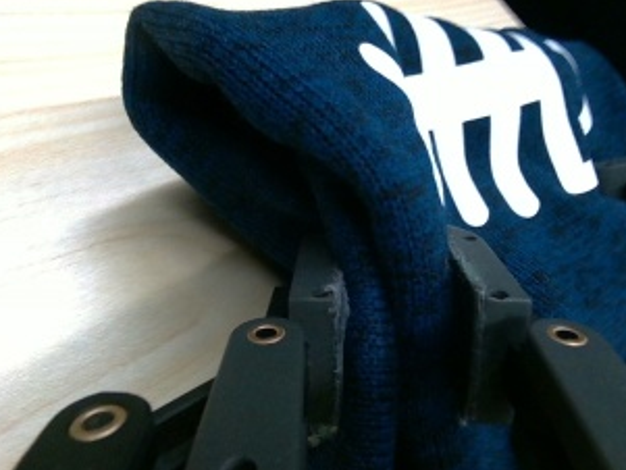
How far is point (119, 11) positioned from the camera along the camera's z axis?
0.505 ft

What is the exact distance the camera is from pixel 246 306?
12.3cm

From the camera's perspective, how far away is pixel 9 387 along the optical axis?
93mm

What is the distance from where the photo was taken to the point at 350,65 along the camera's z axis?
0.088 metres

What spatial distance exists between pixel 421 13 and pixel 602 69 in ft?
0.387

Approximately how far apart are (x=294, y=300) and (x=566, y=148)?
13.7 cm

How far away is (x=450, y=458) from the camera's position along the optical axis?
3.36 inches

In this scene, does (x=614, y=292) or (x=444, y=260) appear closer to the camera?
(x=444, y=260)

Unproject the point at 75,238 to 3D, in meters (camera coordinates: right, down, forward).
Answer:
(-0.057, 0.001, 0.112)

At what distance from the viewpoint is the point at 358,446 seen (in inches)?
3.26

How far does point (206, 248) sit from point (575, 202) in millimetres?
129

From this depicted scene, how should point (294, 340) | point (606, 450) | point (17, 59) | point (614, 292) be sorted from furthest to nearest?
point (614, 292)
point (17, 59)
point (294, 340)
point (606, 450)

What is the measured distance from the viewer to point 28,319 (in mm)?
100

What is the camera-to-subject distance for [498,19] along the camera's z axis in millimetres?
316

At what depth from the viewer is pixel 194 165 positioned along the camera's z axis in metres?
0.096

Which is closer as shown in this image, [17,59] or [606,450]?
[606,450]

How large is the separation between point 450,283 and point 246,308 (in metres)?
0.060

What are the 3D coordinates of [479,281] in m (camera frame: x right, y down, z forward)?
(0.029, 0.008, 0.075)

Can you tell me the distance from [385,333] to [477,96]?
0.325ft

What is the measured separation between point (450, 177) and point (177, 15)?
0.084 m

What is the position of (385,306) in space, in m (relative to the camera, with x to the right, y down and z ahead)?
(0.014, 0.013, 0.083)

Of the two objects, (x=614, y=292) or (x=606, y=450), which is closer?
(x=606, y=450)

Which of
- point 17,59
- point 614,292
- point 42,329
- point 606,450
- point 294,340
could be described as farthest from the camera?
point 614,292
